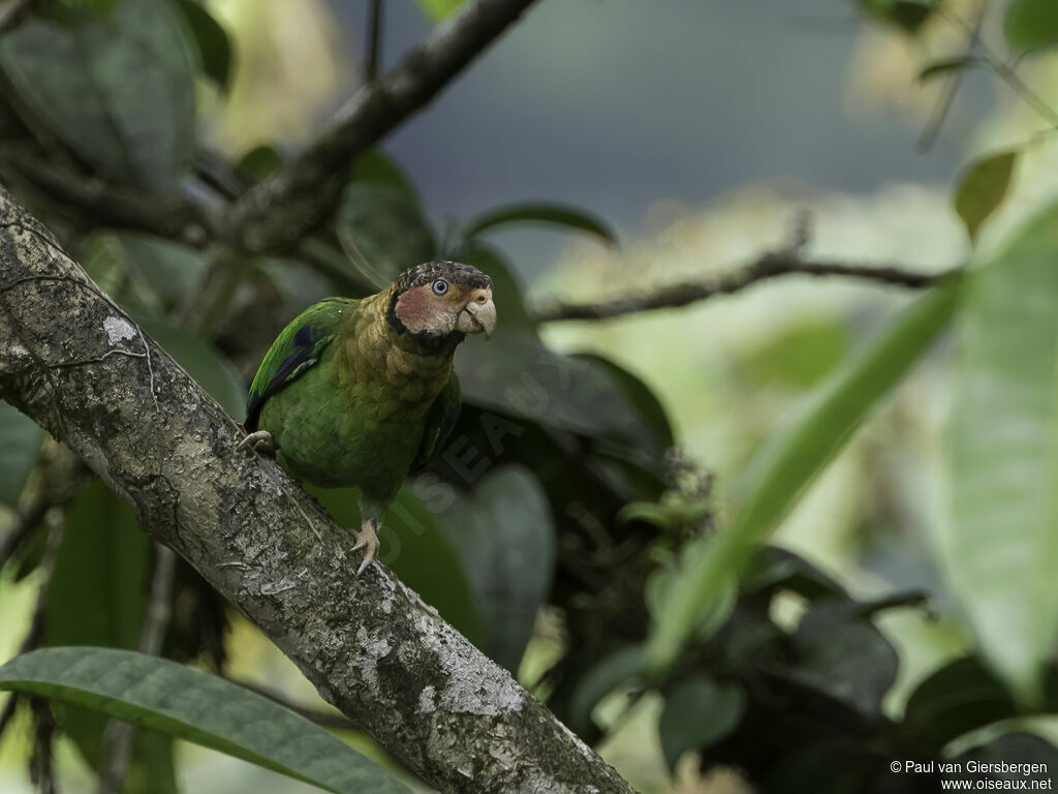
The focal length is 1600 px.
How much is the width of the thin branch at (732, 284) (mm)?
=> 11
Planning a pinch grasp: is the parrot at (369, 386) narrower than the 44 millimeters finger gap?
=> nope
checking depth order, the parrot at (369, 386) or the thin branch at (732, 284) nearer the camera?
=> parrot
